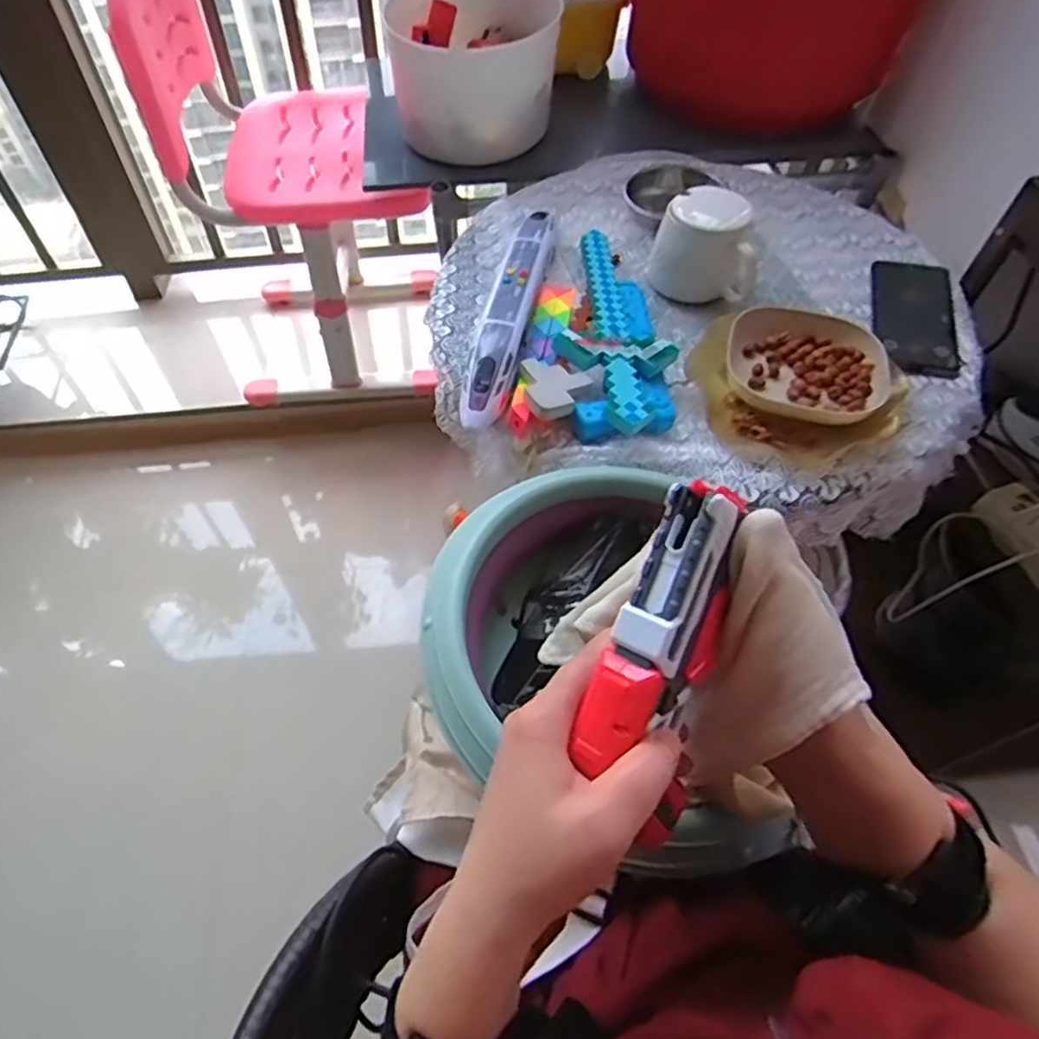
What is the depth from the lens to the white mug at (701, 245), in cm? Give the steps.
Opposite edges: (701, 185), (701, 305)
True size across the line of sight ≈ 12.9 cm
Apparent size = 305 − 185 = 120 px
Focal length ≈ 680 px
Depth = focal length × true size ÷ apparent size = 680 × 12.9 ÷ 120 = 73.1 cm
